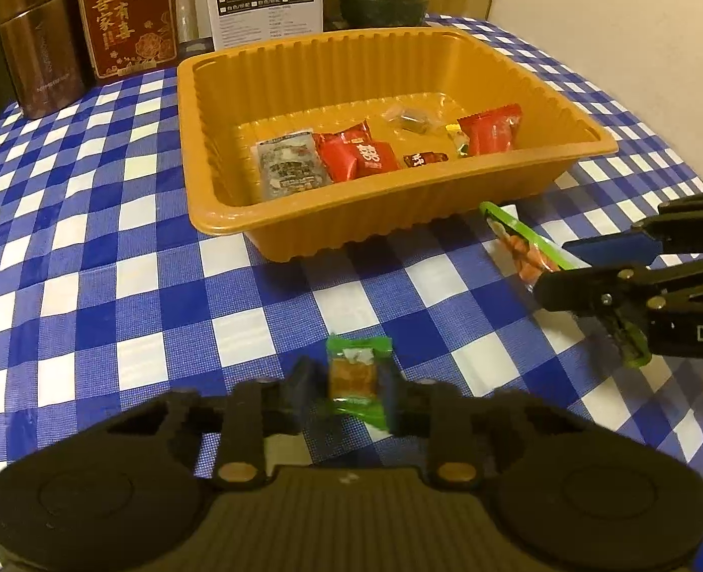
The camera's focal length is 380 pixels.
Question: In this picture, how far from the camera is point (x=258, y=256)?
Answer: 0.210 m

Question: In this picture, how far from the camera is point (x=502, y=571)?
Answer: 0.037 m

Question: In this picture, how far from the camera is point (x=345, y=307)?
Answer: 0.196 m

